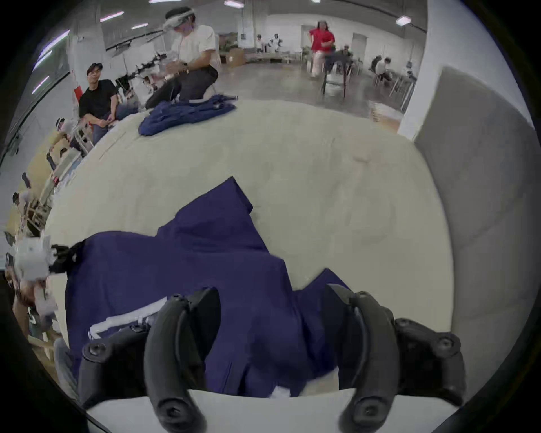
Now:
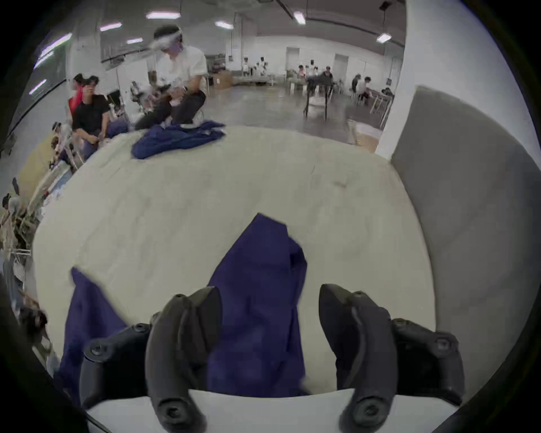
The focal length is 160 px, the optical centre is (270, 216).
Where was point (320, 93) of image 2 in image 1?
[338, 70]
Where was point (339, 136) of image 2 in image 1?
[358, 113]
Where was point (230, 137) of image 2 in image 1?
[241, 110]
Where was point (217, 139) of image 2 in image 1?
[227, 112]
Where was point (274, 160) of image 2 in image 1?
[289, 133]
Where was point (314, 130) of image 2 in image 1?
[331, 105]
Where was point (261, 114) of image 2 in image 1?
[277, 90]
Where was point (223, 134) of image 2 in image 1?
[234, 107]
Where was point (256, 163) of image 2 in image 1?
[269, 135]
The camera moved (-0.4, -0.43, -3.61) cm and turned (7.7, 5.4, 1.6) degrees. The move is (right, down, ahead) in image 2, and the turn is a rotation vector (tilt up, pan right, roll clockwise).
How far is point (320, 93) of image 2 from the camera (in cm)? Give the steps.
In image 1: (338, 70)
Lens distortion: too large to triangulate
Depth ≈ 200.4 cm
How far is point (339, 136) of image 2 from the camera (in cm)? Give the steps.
In image 1: (358, 113)
Lens distortion: too large to triangulate
Depth ≈ 191.8 cm
